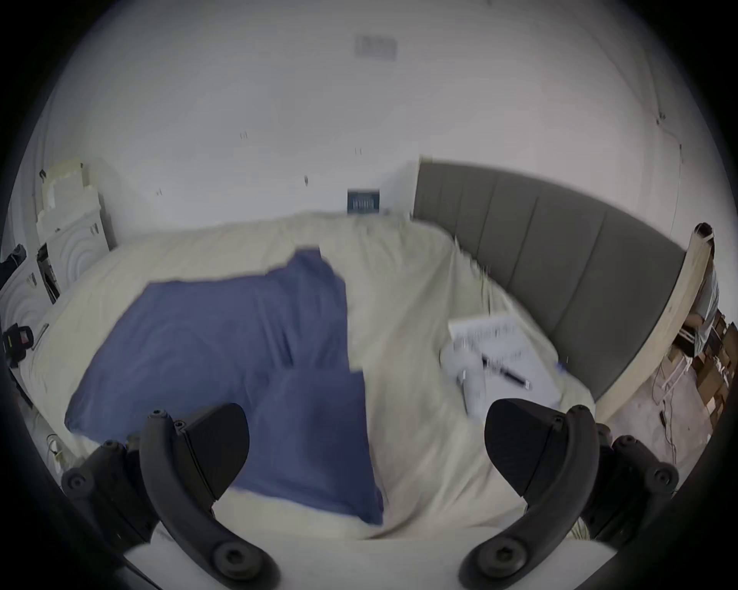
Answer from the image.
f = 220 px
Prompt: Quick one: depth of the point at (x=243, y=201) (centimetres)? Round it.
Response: Around 101 centimetres.

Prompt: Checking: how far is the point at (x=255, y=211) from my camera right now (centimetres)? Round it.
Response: Around 106 centimetres.

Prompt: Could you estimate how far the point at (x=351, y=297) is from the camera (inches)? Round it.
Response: Around 19 inches.

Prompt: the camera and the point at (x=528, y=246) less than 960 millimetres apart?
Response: Yep.

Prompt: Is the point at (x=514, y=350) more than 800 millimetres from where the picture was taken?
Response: Nope.

